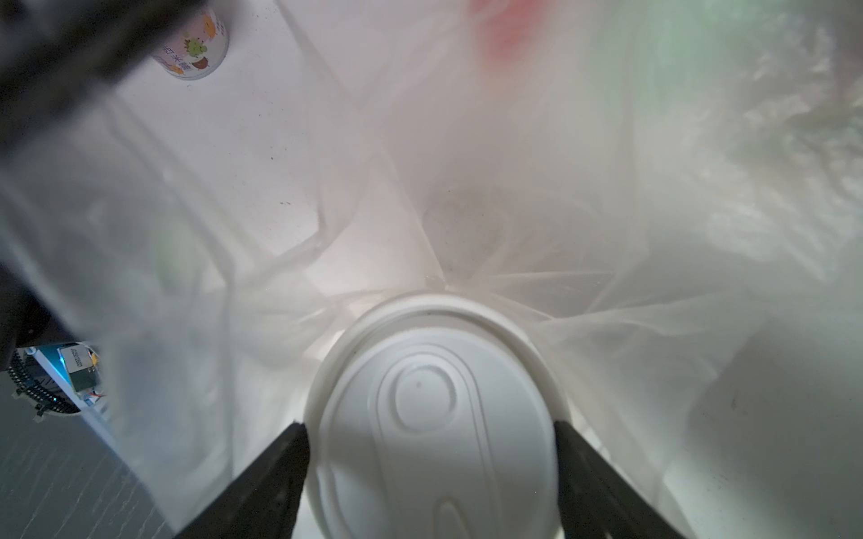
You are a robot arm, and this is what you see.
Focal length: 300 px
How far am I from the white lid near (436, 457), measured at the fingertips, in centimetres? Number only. 0.8
